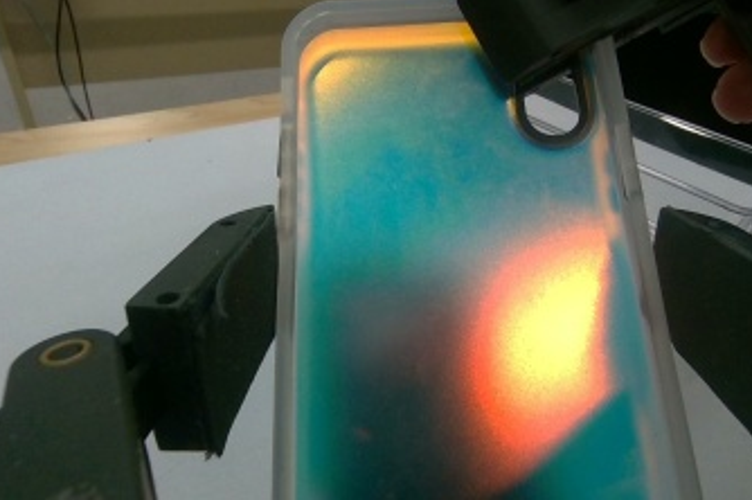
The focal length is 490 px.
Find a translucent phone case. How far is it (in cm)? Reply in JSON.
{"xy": [478, 381], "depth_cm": 8.0}
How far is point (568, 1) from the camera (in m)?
0.099
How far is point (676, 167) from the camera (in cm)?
32.5
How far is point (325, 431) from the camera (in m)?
0.078
